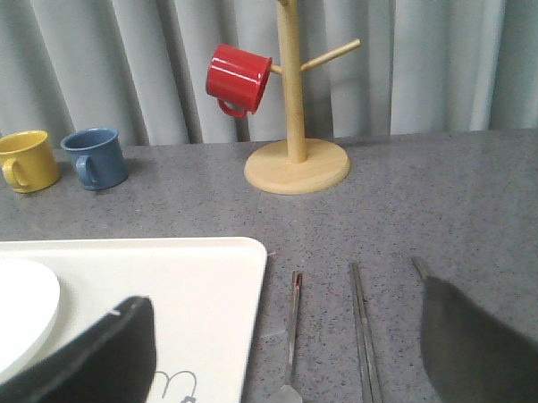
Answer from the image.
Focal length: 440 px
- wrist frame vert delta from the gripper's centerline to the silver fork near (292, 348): down: 6.5in
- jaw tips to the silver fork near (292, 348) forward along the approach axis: 7.8in
